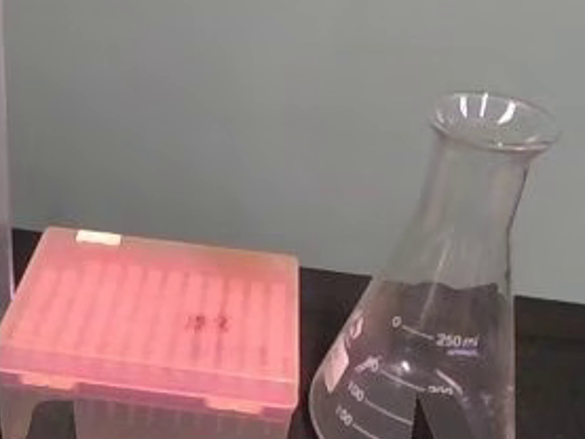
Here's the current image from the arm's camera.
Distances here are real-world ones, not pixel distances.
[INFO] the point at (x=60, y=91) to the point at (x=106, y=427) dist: 46.1 cm.
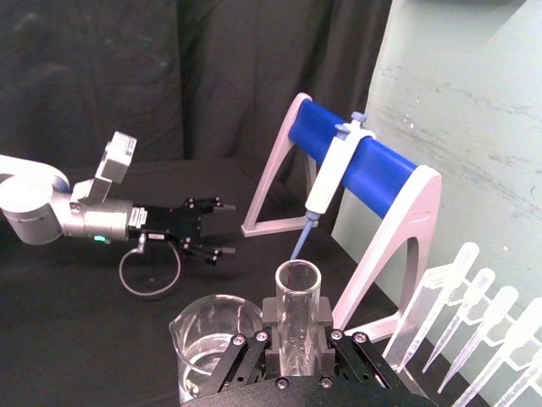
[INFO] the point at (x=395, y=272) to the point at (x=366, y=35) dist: 62.5 cm.
